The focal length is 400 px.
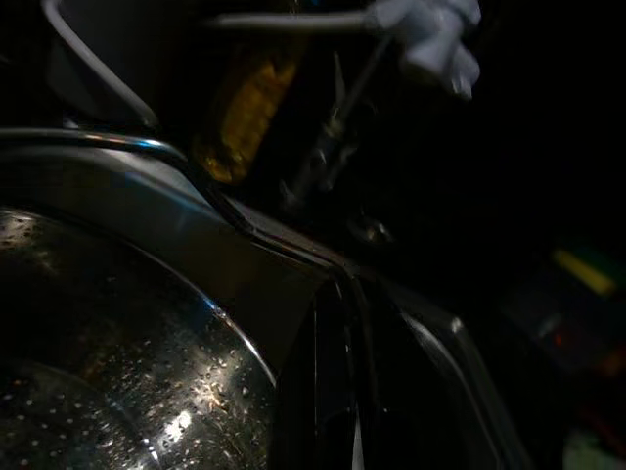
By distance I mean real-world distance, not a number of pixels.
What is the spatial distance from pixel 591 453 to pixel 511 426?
0.08 meters

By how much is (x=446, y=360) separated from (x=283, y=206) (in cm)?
25.6

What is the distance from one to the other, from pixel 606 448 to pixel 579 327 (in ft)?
0.43

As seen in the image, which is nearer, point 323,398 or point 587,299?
point 323,398

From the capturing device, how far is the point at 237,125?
426 mm

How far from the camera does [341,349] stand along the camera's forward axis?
0.07 metres

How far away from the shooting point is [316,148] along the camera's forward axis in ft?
1.48

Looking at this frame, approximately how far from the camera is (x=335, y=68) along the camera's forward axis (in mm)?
413

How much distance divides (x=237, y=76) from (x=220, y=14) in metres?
0.06

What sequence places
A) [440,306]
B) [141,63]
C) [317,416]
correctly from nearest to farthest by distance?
[317,416] < [141,63] < [440,306]

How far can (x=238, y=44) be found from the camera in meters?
0.41

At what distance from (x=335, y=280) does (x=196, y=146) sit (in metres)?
0.40

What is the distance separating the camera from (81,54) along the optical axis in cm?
36.0

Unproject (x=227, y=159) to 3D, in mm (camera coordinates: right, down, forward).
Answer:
(-95, -72, 434)

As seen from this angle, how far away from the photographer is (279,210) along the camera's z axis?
45.9cm

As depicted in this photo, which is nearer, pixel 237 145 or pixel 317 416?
pixel 317 416

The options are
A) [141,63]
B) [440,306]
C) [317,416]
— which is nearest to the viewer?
[317,416]

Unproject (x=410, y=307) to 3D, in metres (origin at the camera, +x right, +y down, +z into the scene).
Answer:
(0.113, 0.098, 0.475)

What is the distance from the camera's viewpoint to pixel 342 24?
28.3 centimetres

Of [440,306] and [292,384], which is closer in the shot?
[292,384]

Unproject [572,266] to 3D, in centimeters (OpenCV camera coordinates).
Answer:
(33.2, 5.4, 51.4)

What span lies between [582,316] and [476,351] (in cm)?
14.5

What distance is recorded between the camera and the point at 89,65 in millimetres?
363
